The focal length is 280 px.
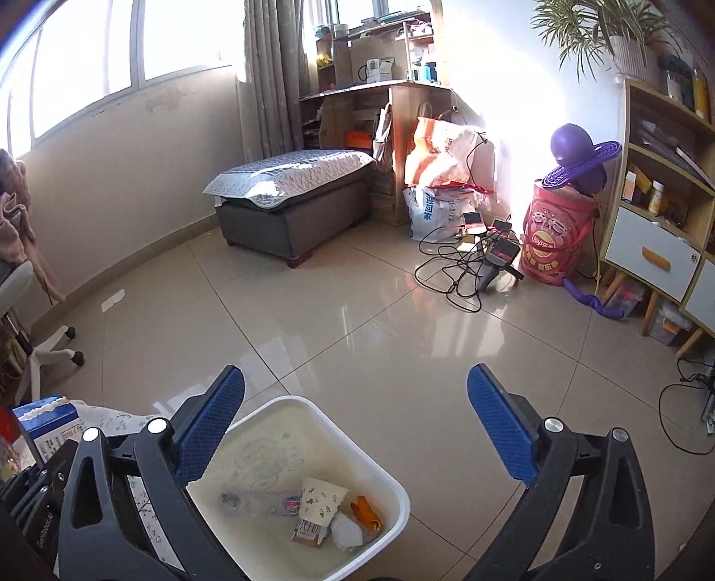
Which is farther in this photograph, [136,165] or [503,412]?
[136,165]

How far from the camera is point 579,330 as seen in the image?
661 millimetres

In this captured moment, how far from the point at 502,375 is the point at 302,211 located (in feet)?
2.81

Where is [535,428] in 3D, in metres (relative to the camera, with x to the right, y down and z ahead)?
(0.054, 0.041, 0.063)

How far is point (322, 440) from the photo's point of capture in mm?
327

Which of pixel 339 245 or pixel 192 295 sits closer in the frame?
pixel 192 295

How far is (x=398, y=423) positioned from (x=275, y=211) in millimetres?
808

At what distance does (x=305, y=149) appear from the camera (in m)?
1.54

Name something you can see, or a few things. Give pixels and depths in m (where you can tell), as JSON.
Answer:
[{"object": "paper cup", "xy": [322, 498], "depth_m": 0.352}, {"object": "crushed clear bottle", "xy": [259, 500]}, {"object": "orange peel", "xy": [367, 513], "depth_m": 0.352}, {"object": "bin", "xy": [393, 487], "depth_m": 0.221}]

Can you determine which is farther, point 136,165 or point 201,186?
point 201,186

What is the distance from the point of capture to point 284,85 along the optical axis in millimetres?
1241

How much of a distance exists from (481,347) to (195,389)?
0.79m

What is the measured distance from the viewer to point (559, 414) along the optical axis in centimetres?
47.4

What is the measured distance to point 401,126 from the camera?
1.03m

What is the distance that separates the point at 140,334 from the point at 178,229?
0.89 metres

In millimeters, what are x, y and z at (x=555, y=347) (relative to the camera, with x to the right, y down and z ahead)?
(568, 158, 634)

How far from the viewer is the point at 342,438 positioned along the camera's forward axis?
0.27m

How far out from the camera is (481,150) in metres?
1.00
